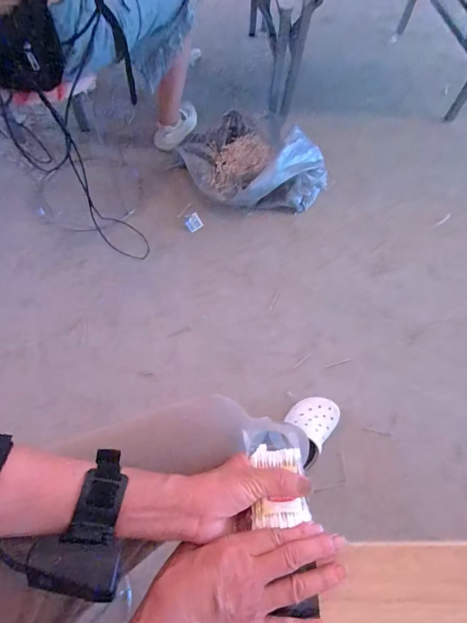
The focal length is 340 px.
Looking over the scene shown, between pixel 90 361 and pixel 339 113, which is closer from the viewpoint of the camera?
pixel 90 361

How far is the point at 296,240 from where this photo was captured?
1135 mm

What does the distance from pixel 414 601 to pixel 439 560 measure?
0.143ft

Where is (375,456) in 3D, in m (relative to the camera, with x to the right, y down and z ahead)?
(0.350, 0.356, 0.849)

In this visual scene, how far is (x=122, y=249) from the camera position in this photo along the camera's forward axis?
3.510ft

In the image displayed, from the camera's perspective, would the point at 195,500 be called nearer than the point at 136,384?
Yes

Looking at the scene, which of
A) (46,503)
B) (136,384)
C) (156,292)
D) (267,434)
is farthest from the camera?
(156,292)

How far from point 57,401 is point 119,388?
157mm

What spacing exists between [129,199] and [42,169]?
1.006ft

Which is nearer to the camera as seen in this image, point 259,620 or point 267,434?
point 259,620

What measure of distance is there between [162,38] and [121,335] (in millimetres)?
840

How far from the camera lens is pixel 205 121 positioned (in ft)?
4.311

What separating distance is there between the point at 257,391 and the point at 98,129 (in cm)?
115.9

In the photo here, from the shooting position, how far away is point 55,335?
0.987 meters

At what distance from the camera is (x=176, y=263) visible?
109.0 cm

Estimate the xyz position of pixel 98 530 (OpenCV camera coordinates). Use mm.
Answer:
(-112, 181, 286)

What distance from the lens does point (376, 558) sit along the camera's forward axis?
33.1 cm

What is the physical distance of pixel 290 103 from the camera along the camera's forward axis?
129.8 cm

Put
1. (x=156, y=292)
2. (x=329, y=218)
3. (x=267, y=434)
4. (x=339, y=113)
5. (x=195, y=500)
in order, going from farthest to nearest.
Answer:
(x=339, y=113)
(x=329, y=218)
(x=156, y=292)
(x=267, y=434)
(x=195, y=500)

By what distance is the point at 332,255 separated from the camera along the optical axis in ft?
3.712

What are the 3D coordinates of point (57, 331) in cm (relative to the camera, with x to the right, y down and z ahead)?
(-50.7, 5.8, 99.2)

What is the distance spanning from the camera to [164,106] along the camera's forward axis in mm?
1260

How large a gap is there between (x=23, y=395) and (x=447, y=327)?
120.6 centimetres
